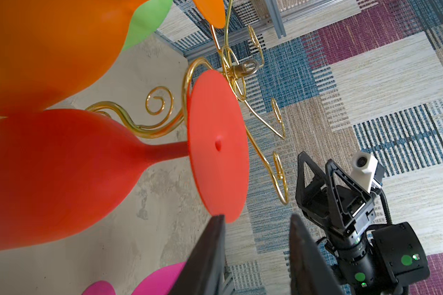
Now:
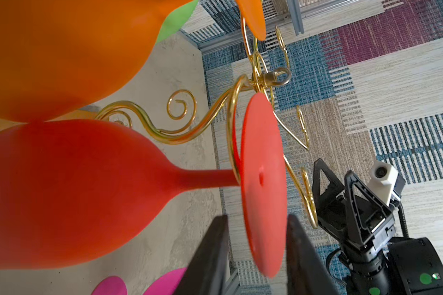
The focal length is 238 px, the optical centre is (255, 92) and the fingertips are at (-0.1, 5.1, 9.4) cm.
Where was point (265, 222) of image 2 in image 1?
[222, 183]
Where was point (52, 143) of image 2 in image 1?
[28, 128]
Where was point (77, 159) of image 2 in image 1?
[51, 139]
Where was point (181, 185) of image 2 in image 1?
[149, 159]
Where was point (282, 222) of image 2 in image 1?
[241, 182]
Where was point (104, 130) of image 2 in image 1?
[76, 116]
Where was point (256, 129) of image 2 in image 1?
[207, 100]
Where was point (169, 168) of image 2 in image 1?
[138, 145]
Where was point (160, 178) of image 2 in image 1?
[129, 154]
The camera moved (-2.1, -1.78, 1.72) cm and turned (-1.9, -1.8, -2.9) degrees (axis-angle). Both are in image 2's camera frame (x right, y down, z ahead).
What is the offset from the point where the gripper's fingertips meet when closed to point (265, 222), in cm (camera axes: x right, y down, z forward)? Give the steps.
Match in image 1: (222, 183)
Lens distortion: small
With the camera's turn undone = (222, 183) rotated by (1.9, 1.8, 2.9) degrees = (226, 172)
Parallax in y = 172 − 222 = -50 px
Pixels from centre = 172 − 92 = 80 px
Depth = (focal length × move down − pixels from centre × move ahead) / parallax = (238 × (-1.78) − 80 × 1.72) / (-50) = (-423.64 − 137.6) / (-50) = -561.24 / (-50) = 11.2 cm
Right of the camera ≈ 0.5 cm
Down from the camera ≈ 5.8 cm
Offset = (right, down, depth) − fingertips = (0.5, 5.8, 11.2) − (-0.1, 5.1, 9.4) = (0.6, 0.7, 1.8) cm
If I closed now, would that point be between the fingertips? maybe
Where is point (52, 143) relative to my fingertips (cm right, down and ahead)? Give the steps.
Match in image 1: (28, 128)
Lens distortion: small
With the camera's turn undone = (28, 128) rotated by (1.9, 1.8, 2.9) degrees = (41, 108)
Parallax in y = 108 − 143 = -35 px
Pixels from centre = 108 − 92 = 16 px
Depth = (focal length × move down − pixels from centre × move ahead) / parallax = (238 × (-1.78) − 16 × 1.72) / (-35) = (-423.64 − 27.52) / (-35) = -451.16 / (-35) = 12.9 cm
Right of the camera = (x − centre x) × depth / focal length = (52 − 255) × 12.9 / 238 = -11.0 cm
Down from the camera = (y − centre y) × depth / focal length = (143 − 92) × 12.9 / 238 = 2.8 cm
Offset = (right, down, depth) − fingertips = (-11.0, 2.8, 12.9) − (-0.1, 5.1, 9.4) = (-10.9, -2.3, 3.5) cm
If I closed now, would that point be between the fingertips? no
